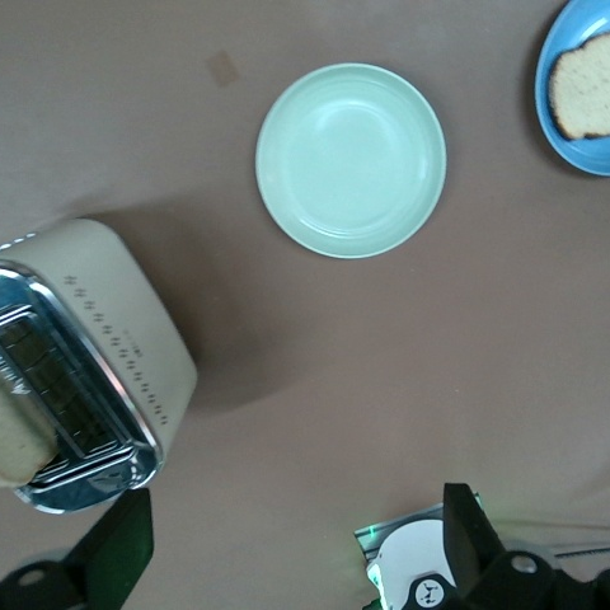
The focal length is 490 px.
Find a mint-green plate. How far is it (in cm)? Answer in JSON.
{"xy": [351, 151], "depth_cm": 52.7}
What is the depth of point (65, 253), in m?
0.441
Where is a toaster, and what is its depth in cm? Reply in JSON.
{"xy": [57, 310], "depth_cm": 39.9}
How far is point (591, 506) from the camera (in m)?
0.738
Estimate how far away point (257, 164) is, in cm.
51.4
